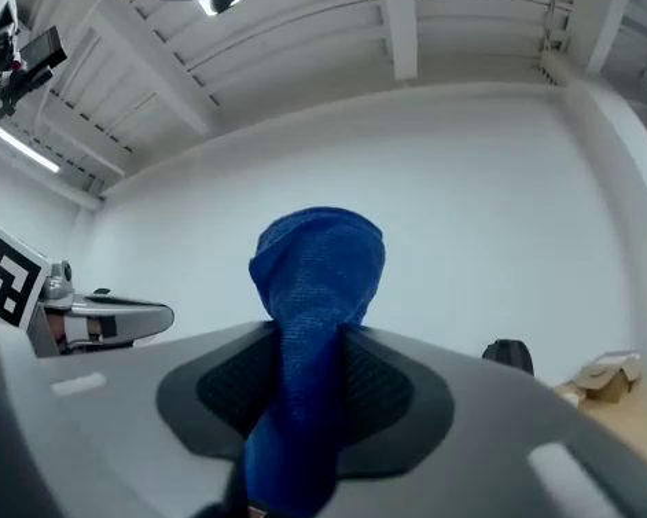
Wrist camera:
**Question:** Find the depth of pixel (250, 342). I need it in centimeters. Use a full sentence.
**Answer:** Along the camera's viewing axis, pixel (250, 342) is 8.4cm out.

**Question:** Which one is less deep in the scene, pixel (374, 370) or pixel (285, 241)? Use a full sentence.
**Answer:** Of pixel (374, 370) and pixel (285, 241), the camera is closer to pixel (374, 370).

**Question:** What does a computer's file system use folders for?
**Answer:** Organising files into groups

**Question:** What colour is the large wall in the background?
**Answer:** The wall is white.

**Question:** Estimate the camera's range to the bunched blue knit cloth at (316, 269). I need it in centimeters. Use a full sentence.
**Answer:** Seen from the camera, the bunched blue knit cloth at (316, 269) lies at a depth of 10.5cm.

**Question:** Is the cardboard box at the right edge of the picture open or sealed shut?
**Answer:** The cardboard box looks open, with its flaps sticking up.

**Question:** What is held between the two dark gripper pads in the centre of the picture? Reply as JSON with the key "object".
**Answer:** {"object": "bunched-up cloth"}

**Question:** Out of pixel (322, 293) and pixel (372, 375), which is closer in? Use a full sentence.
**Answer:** Of pixel (322, 293) and pixel (372, 375), the camera is closer to pixel (372, 375).

